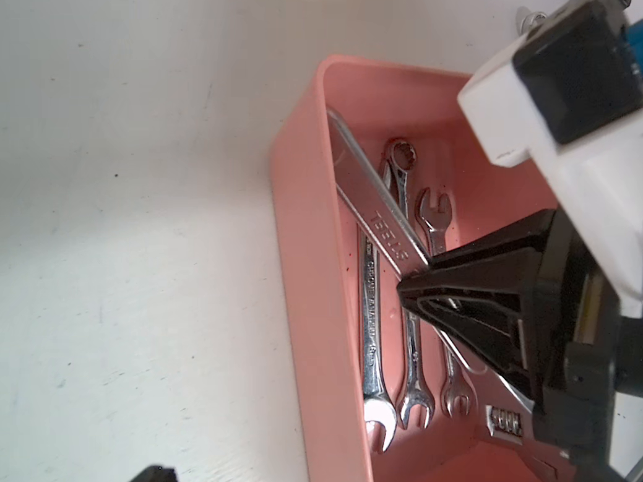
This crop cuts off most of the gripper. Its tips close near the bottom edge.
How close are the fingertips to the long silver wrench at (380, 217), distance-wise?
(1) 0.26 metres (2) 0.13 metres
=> (2)
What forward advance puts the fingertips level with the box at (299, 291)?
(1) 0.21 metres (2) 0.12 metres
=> (2)
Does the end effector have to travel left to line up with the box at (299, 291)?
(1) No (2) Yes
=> (2)
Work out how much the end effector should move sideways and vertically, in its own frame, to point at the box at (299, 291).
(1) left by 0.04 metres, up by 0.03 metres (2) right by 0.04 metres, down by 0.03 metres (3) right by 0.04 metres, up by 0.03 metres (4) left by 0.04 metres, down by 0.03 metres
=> (4)
